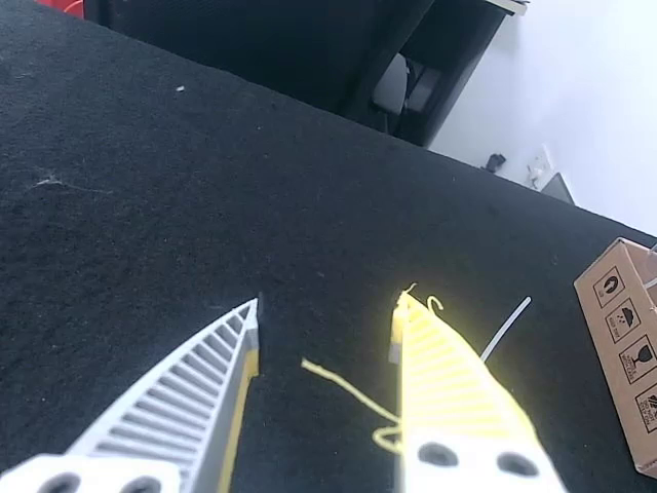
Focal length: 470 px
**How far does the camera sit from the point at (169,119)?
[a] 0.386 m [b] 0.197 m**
[a]

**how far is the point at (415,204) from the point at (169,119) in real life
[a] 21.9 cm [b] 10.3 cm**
[a]

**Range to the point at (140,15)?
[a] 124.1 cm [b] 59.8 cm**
[b]

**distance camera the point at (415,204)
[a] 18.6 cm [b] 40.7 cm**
[b]

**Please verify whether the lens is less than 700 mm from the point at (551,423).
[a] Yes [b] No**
[a]

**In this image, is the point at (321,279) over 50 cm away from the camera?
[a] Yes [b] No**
[b]

